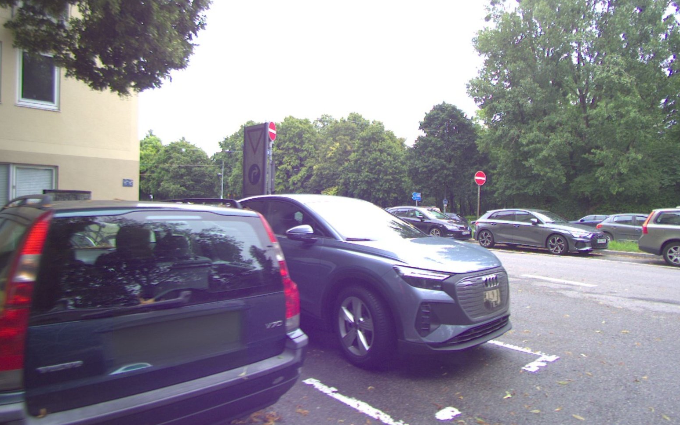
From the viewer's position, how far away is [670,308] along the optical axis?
22.5 feet

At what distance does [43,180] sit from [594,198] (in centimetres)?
4836

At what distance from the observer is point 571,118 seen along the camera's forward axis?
1942 inches

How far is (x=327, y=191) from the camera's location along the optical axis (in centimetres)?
7064

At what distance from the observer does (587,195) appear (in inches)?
1906

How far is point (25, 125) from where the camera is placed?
10185mm

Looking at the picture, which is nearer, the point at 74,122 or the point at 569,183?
the point at 74,122

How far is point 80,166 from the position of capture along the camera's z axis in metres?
11.1

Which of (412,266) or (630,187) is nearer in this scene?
(412,266)

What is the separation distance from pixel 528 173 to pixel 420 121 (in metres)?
15.2

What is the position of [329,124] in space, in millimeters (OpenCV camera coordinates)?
(-1976, -15400, 78362)

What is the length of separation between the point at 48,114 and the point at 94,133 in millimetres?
1149

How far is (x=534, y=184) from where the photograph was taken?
47276mm

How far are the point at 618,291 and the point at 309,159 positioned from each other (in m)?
65.9

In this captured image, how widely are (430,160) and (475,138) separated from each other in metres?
5.94

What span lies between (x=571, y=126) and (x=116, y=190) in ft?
162

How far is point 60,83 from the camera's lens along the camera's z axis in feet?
35.1

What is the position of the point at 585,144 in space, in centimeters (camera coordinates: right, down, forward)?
(2507, -670, 4597)

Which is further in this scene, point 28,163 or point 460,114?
point 460,114

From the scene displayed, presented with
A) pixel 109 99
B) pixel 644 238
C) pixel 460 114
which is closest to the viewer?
pixel 109 99

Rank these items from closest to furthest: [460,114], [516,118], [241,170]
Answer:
1. [241,170]
2. [516,118]
3. [460,114]

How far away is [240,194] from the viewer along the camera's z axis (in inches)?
335

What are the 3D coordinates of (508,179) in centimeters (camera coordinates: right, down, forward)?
(1899, -359, 5041)
